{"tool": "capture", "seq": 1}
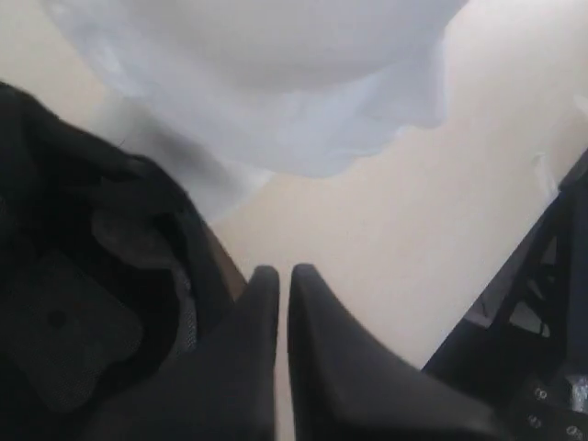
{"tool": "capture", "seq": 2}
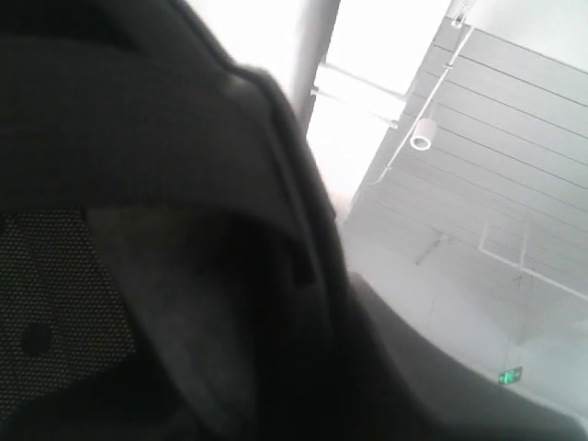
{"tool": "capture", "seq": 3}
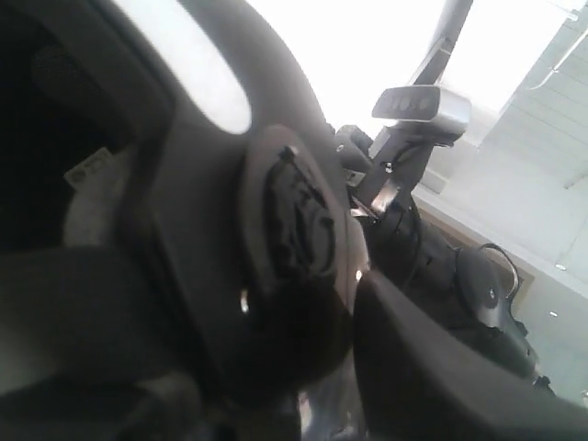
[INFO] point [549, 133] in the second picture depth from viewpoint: 3.095 m
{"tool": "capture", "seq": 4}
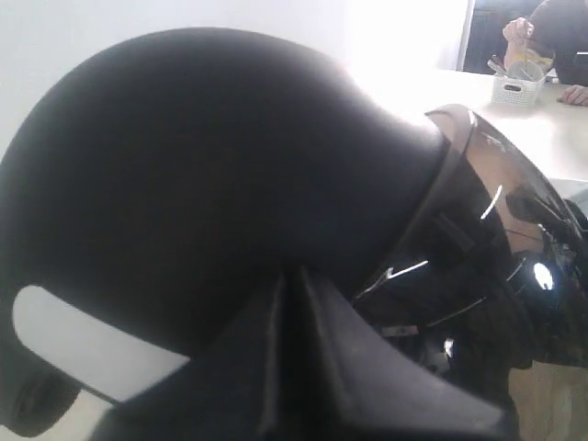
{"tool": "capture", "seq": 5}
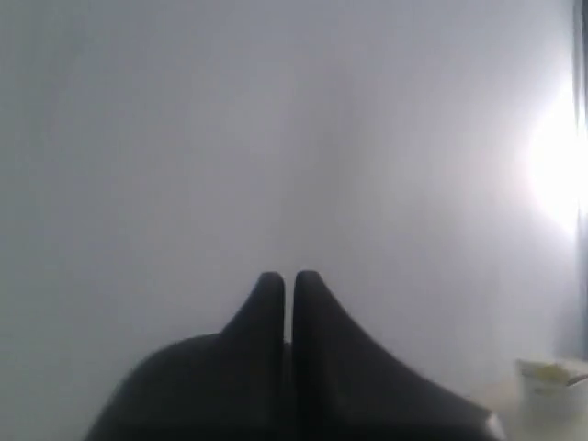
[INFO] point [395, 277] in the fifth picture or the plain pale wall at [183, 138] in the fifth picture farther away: point [395, 277] in the fifth picture
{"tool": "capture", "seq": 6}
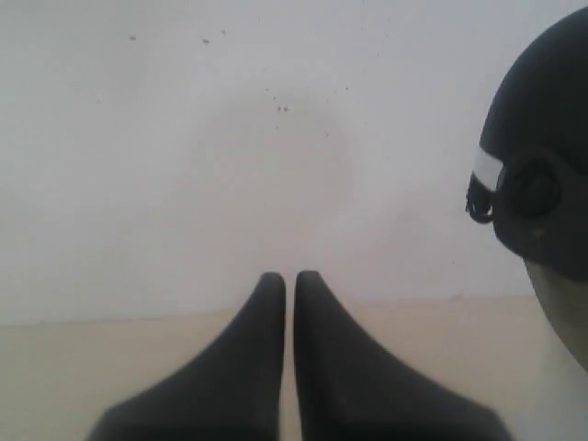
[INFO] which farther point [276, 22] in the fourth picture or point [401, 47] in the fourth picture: point [401, 47] in the fourth picture
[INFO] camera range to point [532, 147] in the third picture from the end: 1.103 m
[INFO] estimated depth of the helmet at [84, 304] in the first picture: 0.342 m
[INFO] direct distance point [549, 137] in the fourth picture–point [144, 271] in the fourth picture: 1.246 m
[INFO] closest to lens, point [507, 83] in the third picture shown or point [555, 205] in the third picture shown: point [507, 83] in the third picture shown
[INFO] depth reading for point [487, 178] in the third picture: 4.497 m
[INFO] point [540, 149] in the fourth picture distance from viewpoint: 1.091 m
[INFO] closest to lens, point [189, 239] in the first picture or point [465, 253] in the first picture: point [189, 239] in the first picture
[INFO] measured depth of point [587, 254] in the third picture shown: 4.198 m
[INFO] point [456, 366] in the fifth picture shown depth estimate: 1.321 m
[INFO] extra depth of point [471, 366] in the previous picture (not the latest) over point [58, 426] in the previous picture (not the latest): 0.748 m
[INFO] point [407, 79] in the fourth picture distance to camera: 1.627 m
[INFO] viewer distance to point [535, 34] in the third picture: 2.519 m
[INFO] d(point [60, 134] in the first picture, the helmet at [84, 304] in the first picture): 0.139 m
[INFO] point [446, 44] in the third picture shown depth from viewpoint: 3.045 m
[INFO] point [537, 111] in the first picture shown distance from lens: 0.528 m
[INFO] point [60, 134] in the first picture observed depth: 0.270 m
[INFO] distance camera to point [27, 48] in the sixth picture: 0.559 m
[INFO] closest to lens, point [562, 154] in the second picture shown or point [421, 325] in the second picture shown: point [562, 154] in the second picture shown
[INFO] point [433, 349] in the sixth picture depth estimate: 0.624 m
